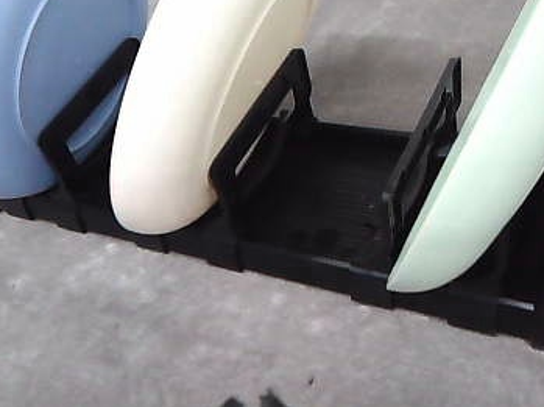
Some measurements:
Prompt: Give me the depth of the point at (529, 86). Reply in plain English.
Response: 0.220 m.

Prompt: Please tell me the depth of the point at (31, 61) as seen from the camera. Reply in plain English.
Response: It's 0.388 m away.

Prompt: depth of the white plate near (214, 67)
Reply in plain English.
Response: I'd estimate 0.304 m.

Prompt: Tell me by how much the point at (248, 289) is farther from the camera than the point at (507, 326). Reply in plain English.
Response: Close to 0.064 m.

